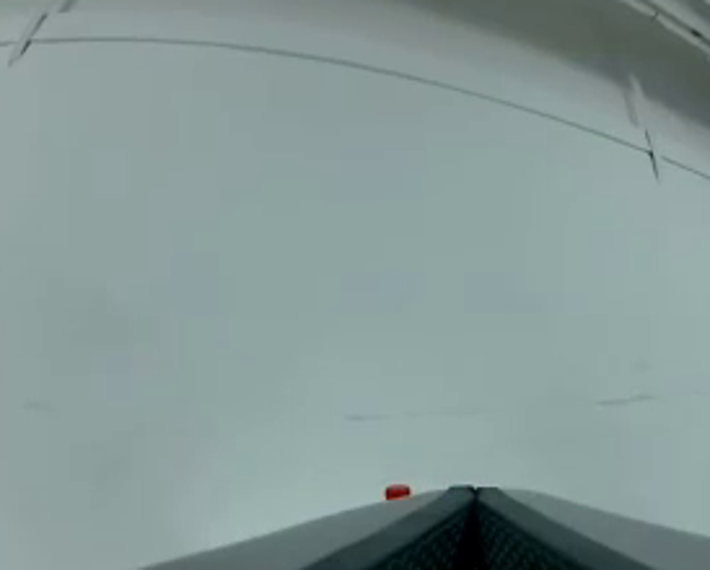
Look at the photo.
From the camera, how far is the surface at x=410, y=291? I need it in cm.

100.2 cm

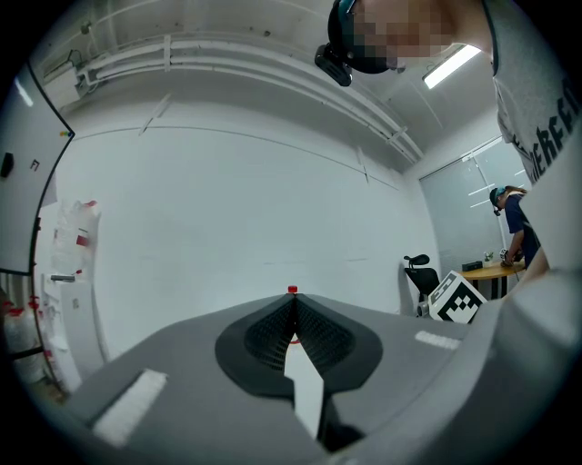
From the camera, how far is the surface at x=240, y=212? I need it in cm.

87.2 cm

